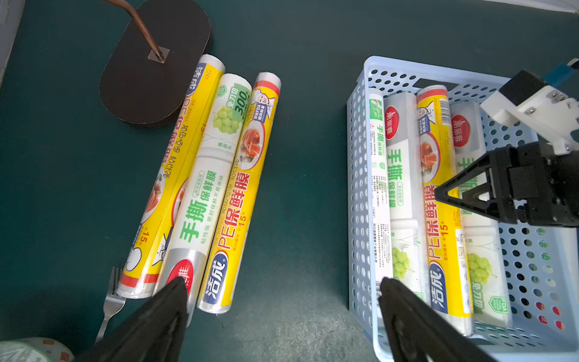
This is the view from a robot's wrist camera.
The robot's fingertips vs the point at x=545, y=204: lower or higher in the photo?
lower

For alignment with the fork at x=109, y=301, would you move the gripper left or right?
left

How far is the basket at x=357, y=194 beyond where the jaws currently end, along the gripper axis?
17.6 centimetres

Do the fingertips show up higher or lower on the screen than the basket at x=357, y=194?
lower

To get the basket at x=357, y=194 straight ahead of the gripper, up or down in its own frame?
down

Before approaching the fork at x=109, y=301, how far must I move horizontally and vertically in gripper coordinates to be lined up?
21.7 centimetres to the left, then 15.4 centimetres down

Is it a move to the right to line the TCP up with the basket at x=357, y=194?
yes

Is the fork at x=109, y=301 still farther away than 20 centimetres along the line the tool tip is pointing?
no

